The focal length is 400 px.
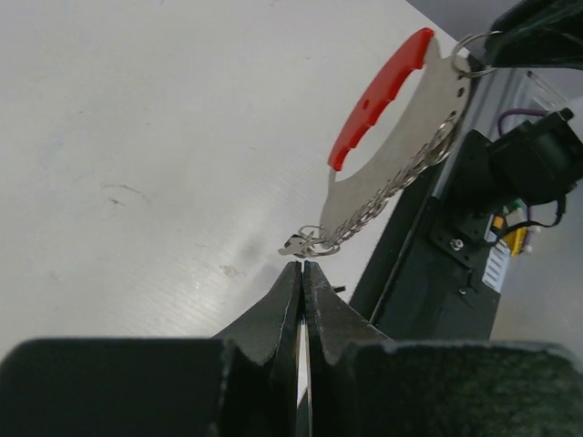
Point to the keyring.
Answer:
[454, 66]

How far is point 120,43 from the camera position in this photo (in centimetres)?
41.2

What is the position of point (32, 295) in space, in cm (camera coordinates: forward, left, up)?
(31.0, 19.9, -5.9)

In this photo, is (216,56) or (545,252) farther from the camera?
(545,252)

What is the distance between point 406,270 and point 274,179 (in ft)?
0.573

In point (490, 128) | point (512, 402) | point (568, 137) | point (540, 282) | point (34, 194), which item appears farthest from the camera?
point (490, 128)

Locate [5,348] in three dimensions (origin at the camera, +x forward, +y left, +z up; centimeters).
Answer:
(29.3, 20.8, -9.4)

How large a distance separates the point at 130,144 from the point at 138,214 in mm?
71

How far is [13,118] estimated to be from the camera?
35.2cm

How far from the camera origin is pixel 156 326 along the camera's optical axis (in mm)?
330

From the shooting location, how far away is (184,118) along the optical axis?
1.329 feet

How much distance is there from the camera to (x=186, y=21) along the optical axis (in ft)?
1.470

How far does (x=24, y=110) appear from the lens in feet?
1.173

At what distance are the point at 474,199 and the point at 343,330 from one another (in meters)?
0.437

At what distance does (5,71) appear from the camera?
0.365 m

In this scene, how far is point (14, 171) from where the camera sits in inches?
13.28

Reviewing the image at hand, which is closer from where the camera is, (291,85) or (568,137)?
(568,137)
